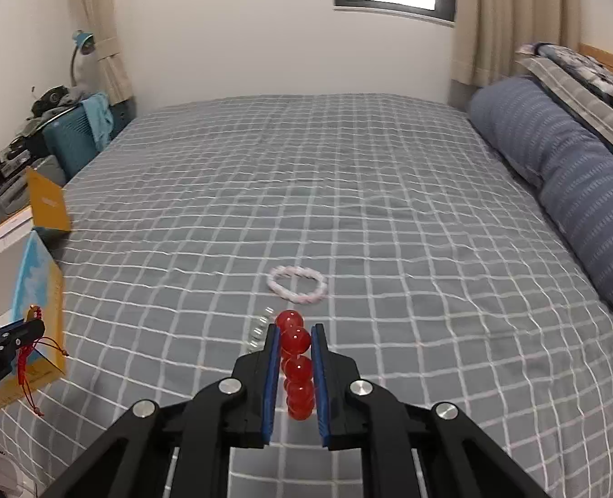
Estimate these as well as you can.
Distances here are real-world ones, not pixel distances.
The estimated distance from the point at (178, 328) to the point at (383, 183) is 49.7 centimetres.
The scene depth at the point at (410, 418) is 6.3 centimetres.
Checking the point at (383, 183) against the point at (178, 328), the one with less depth is the point at (178, 328).
From the look of it, the point at (255, 342) is 29.7 centimetres from the camera.
The distance of the point at (255, 342) from the point at (410, 418) is about 25.6 centimetres.
Measured in 3D, the distance from the point at (252, 195) to the point at (251, 197) is 0.6 centimetres.
